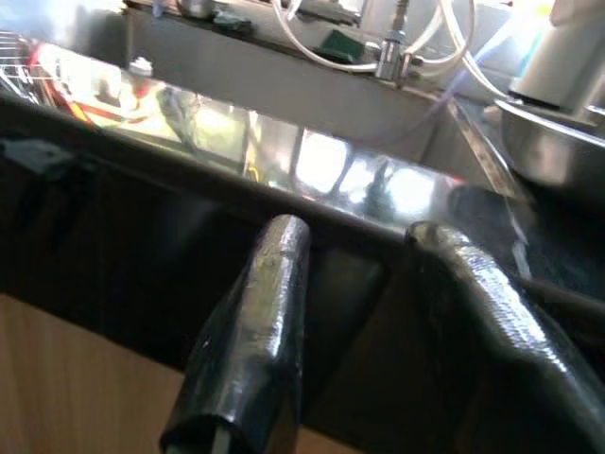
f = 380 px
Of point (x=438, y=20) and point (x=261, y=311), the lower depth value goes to point (x=261, y=311).
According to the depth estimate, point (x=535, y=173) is 21 centimeters from the camera.
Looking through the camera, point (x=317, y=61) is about 57 centimeters away.
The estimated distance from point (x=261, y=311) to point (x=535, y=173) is 20 centimeters.
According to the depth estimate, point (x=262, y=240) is 8 centimeters from the camera.
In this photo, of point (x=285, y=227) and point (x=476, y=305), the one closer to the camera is point (x=476, y=305).
